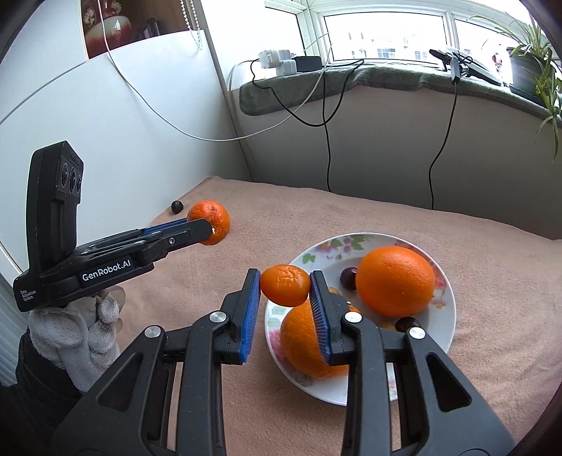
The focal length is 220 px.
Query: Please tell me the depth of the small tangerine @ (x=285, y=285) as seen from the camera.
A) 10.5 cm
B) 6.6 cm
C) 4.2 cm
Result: A)
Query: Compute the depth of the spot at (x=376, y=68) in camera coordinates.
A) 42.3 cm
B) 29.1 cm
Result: B)
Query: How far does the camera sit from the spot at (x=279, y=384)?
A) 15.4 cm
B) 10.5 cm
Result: A)
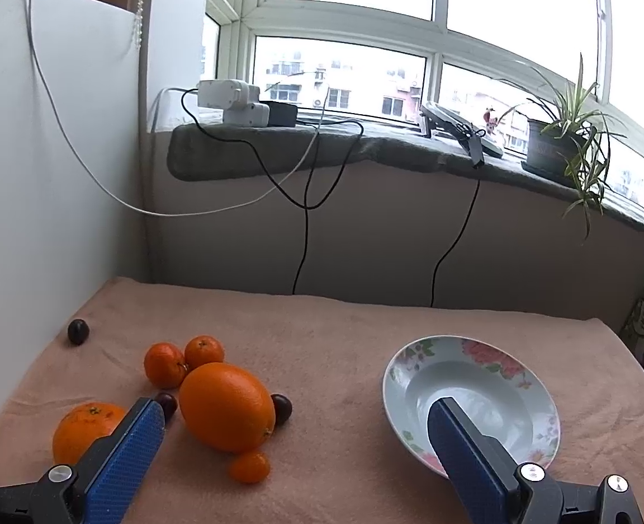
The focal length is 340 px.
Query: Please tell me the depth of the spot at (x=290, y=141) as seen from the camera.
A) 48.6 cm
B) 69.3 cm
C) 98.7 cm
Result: A)
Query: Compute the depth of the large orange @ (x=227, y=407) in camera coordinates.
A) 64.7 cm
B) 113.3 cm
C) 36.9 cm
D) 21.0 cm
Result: D)
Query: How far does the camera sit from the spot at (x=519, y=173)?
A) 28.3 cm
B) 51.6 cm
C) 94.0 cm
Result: B)
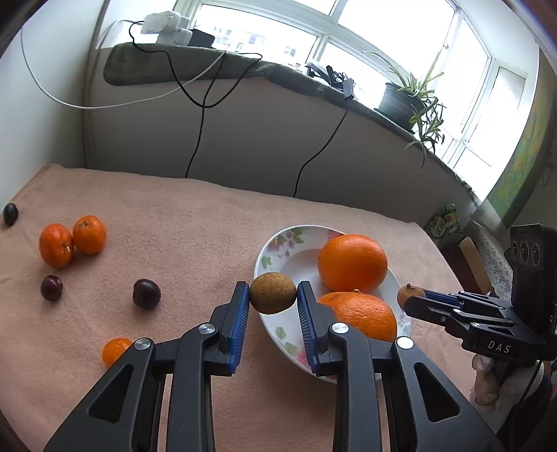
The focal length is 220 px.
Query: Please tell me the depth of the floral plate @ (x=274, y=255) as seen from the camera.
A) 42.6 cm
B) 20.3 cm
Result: B)
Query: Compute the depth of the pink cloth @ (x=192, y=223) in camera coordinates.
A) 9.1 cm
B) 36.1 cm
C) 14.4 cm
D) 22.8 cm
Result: D)
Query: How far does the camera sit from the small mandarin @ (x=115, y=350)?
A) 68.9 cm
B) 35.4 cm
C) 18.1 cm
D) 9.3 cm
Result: D)
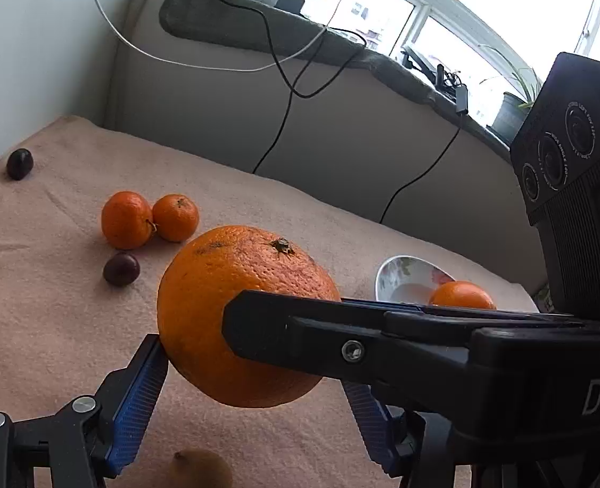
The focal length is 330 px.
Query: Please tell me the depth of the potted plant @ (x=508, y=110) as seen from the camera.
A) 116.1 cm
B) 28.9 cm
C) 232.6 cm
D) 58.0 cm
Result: D)
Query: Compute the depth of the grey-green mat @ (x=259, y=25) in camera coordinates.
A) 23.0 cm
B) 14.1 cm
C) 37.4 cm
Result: C)
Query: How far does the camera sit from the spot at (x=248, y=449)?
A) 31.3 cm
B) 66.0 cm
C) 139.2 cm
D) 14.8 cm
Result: D)
